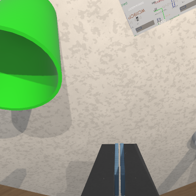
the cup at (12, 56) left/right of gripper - Left
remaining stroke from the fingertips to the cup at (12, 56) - 5.5 in
